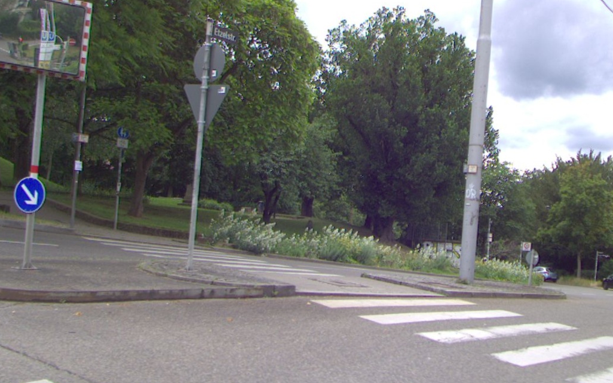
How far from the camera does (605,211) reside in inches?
1964

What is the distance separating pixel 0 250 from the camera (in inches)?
414

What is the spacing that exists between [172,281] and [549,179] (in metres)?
59.2

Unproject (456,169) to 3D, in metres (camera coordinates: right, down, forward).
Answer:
(8.65, -1.25, 33.20)

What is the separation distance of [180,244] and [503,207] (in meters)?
36.8

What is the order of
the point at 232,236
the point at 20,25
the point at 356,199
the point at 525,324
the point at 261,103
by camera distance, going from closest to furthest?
1. the point at 20,25
2. the point at 525,324
3. the point at 232,236
4. the point at 261,103
5. the point at 356,199

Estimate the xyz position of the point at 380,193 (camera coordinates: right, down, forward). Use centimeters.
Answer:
(458, 12, 3591)

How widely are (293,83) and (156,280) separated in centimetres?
1385

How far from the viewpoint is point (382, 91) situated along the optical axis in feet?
109

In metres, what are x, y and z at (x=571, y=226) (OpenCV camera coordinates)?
(24.61, 3.13, 52.08)

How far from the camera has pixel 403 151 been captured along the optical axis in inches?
1370

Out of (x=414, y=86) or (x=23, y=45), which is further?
(x=414, y=86)

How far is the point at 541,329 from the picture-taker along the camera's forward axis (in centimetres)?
898

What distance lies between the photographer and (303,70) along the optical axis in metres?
21.5

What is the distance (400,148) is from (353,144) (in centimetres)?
671

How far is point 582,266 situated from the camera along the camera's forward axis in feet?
192

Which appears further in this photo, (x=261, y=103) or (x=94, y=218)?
(x=261, y=103)

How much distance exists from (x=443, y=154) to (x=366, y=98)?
5321 millimetres

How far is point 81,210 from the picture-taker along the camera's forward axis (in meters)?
23.8

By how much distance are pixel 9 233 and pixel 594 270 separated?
59.9m

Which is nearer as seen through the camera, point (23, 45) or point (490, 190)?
point (23, 45)

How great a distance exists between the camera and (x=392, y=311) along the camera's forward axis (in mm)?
8836

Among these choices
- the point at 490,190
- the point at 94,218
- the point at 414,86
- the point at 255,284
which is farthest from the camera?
the point at 490,190
